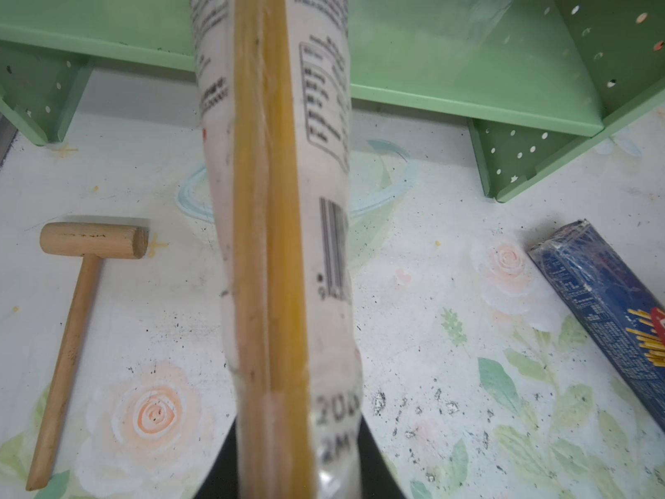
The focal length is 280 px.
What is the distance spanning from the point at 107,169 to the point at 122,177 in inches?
0.67

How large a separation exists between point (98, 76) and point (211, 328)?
0.30m

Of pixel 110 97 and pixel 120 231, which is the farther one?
pixel 110 97

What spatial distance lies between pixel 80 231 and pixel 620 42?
18.41 inches

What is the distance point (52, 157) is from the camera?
244 mm

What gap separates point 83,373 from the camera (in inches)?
7.92

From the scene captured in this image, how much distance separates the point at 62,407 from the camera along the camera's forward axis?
186 millimetres

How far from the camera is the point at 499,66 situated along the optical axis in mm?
248

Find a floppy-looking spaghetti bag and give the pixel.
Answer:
[272, 217]

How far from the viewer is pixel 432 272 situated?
12.34 inches

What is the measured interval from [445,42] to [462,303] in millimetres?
227

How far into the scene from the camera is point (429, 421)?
26.3 cm

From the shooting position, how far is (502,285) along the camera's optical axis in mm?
331

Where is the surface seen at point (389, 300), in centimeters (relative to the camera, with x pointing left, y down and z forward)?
(-5.4, 4.7, 28.9)

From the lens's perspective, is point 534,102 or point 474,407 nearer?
point 534,102

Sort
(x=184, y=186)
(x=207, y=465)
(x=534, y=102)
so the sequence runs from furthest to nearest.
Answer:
(x=184, y=186) → (x=534, y=102) → (x=207, y=465)

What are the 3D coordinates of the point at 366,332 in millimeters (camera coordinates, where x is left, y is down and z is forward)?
(-29, 72, 272)

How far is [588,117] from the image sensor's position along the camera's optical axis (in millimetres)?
252
